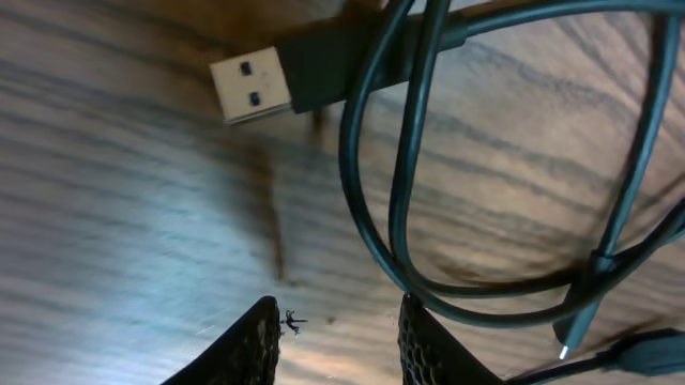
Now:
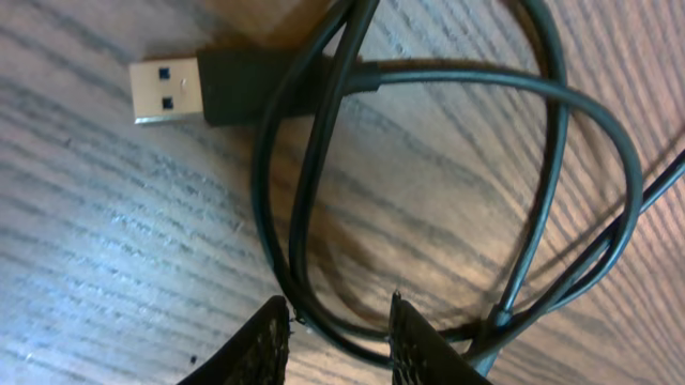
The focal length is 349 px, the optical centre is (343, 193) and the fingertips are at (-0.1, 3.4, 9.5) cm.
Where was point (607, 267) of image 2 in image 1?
out of view
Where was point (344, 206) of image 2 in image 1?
[460, 155]
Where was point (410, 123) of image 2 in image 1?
[525, 52]
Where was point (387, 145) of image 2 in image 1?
[501, 82]
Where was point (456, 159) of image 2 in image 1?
[578, 81]
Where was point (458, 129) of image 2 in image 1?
[580, 46]
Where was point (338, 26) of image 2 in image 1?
out of view
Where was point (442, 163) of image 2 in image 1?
[561, 88]
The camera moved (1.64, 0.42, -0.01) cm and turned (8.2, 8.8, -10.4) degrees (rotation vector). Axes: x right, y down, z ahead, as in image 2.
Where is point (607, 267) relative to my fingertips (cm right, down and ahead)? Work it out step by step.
In image 1: out of view, so can't triangulate
Estimated depth: about 12.2 cm
Right of the camera: about 9.4 cm
Down from the camera: about 2.6 cm
Offset = (right, down, depth) - fingertips = (9.4, 2.6, 12.2) - (-0.1, 3.4, 9.5) = (9.5, -0.8, 2.7) cm
If I closed now, would that point be between the fingertips? no
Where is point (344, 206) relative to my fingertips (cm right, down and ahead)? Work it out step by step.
In image 1: (460, 155)
Lens distortion: small
Without the rotation = (460, 155) rotated by (-8.2, -8.8, 10.4) degrees = (403, 222)
Shift in x = 403 - 344 = 59 px
Pixels from centre = 403 - 343 = 60 px
Depth = (focal length * move right - pixels from centre * move ahead) / shift = (349 * 1.64 - 60 * (-0.01)) / 59 = (572.36 - (-0.6)) / 59 = 572.96 / 59 = 9.7 cm
Right of the camera = (x - centre x) * depth / focal length = (344 - 343) * 9.7 / 349 = 0.0 cm
Down from the camera = (y - centre y) * depth / focal length = (206 - 193) * 9.7 / 349 = 0.4 cm
Offset = (right, down, depth) - fingertips = (0.0, 0.4, 9.7) - (-0.1, 3.4, 9.5) = (0.1, -3.0, 0.2) cm
If I closed now, would that point be between the fingertips? no
